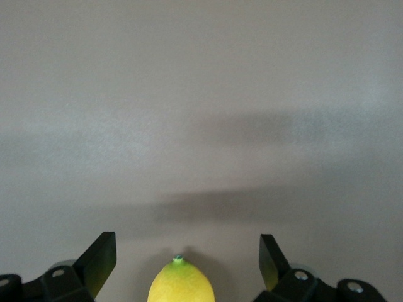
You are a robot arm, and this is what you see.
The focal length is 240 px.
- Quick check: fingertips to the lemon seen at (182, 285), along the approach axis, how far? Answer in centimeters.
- 3.9 cm in the pointing direction.
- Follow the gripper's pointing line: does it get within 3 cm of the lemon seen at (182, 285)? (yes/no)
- No.
